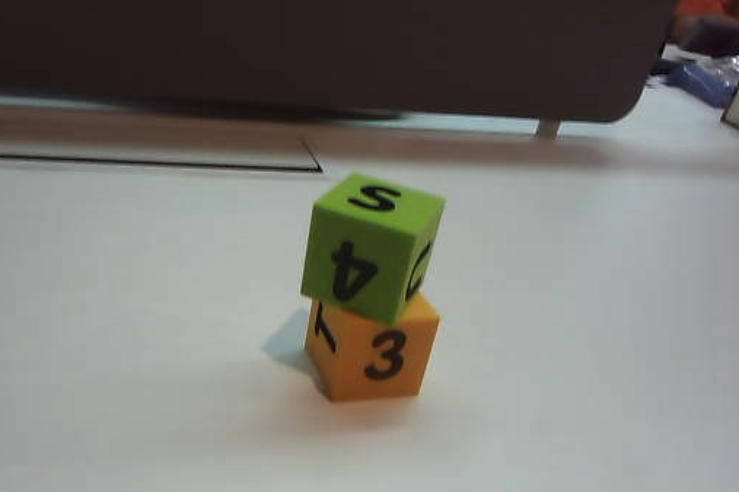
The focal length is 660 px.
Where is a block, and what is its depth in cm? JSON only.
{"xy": [375, 226], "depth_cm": 29.8}
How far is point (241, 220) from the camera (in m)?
0.514
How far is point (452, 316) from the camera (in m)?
0.431
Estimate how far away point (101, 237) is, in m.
0.464
